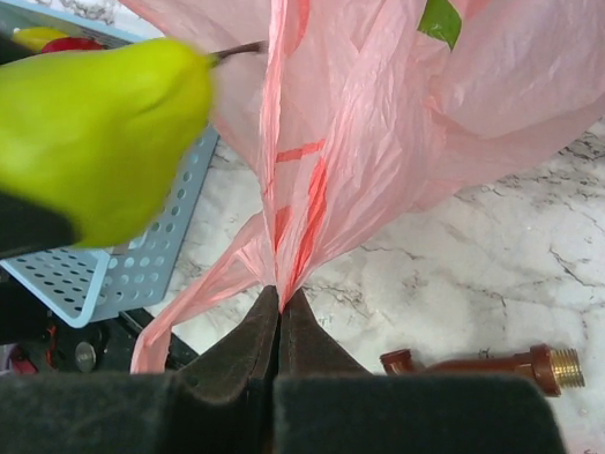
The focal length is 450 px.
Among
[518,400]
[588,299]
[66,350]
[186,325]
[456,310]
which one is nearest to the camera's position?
[518,400]

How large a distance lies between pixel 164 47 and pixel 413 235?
0.642 feet

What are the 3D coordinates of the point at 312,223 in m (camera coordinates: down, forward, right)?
(-0.001, 0.142, 0.003)

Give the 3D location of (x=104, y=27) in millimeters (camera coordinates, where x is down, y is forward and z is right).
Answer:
(-144, 327, -143)

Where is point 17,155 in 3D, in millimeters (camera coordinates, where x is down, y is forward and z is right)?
(-21, 134, -85)

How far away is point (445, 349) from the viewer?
279 mm

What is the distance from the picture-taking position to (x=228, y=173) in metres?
0.369

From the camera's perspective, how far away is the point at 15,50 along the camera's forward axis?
17.4 cm

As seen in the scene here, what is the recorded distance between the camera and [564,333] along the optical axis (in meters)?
0.248

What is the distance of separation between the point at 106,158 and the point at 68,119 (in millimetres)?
16

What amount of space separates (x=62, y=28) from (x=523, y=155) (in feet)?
1.258

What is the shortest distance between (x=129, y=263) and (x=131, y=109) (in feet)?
0.759

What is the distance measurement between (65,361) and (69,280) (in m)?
0.132

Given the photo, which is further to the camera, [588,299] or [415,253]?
[415,253]

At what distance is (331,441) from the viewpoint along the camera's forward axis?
31 millimetres

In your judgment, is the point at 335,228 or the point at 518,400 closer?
the point at 518,400

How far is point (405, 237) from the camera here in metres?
0.294

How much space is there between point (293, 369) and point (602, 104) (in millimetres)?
238

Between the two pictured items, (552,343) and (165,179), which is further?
(552,343)

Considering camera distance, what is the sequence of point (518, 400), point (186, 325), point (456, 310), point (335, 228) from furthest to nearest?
1. point (186, 325)
2. point (456, 310)
3. point (335, 228)
4. point (518, 400)

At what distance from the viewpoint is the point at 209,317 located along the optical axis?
37.1 cm

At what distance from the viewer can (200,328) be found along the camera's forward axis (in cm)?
37.6

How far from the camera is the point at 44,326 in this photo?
458mm
